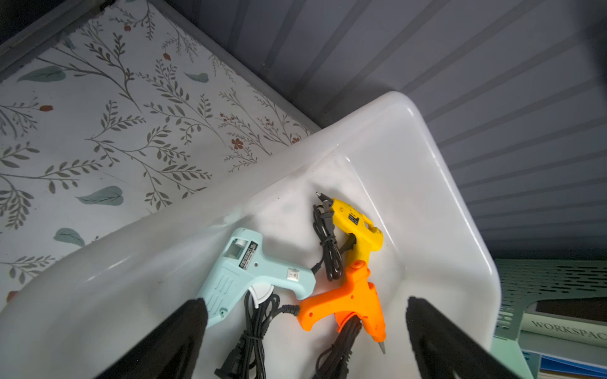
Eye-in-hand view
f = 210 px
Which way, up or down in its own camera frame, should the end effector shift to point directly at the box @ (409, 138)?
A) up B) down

A)

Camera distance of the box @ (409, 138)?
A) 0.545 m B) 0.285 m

B)

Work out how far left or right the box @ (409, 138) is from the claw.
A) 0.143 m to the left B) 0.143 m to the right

B)

